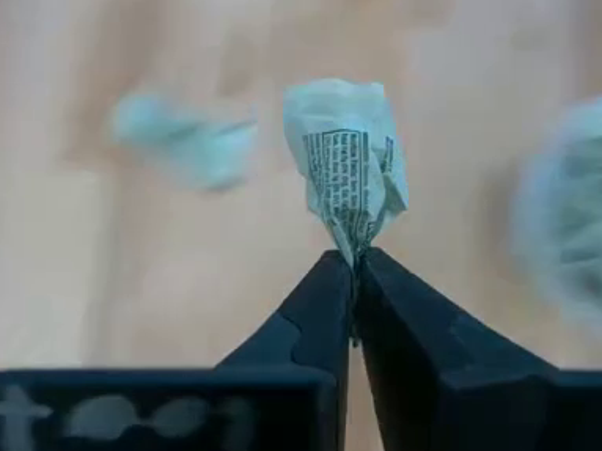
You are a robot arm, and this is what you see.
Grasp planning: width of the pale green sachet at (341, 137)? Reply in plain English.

roughly 0.8 inches

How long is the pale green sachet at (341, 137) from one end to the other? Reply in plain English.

I'd say 1.4 inches.

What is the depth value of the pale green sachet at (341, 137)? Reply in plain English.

Its depth is about 4.3 inches.

